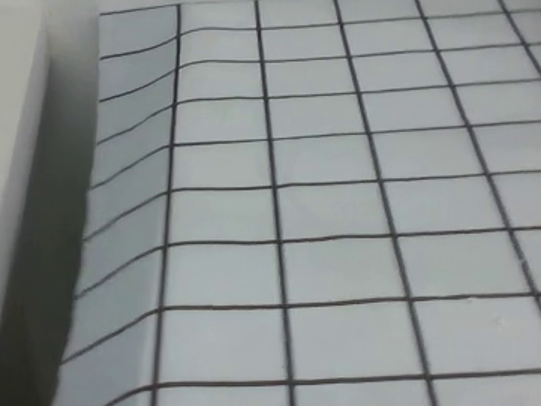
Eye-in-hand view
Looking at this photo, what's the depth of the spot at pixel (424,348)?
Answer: Roughly 31.3 cm
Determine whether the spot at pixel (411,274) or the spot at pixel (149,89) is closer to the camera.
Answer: The spot at pixel (411,274)
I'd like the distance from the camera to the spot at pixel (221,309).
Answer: Roughly 32.8 cm
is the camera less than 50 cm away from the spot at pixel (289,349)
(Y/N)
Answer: Y
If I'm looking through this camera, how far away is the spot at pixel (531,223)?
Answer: Roughly 36.7 cm
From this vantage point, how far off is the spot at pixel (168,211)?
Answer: Roughly 37.7 cm
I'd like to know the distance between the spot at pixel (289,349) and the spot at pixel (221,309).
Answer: Roughly 3.2 cm
